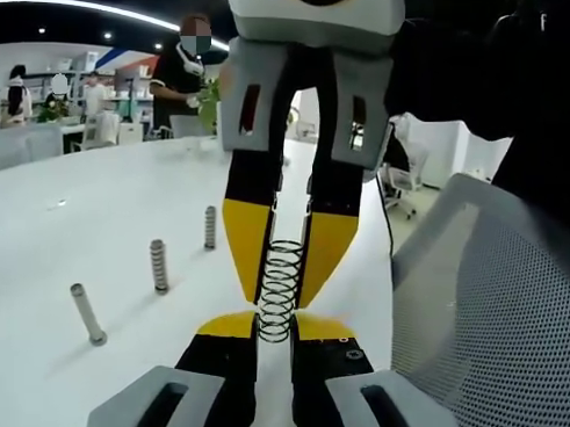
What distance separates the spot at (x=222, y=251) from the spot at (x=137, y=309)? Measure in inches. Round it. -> The spot at (x=137, y=309) lies at a distance from the spot at (x=222, y=251) of about 6 inches.
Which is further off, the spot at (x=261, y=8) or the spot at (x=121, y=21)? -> Between the spot at (x=261, y=8) and the spot at (x=121, y=21), the one lying at greater depth is the spot at (x=121, y=21).
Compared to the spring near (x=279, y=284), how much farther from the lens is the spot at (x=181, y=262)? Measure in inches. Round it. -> Depth-wise, the spot at (x=181, y=262) exceeds the spring near (x=279, y=284) by 7 inches.
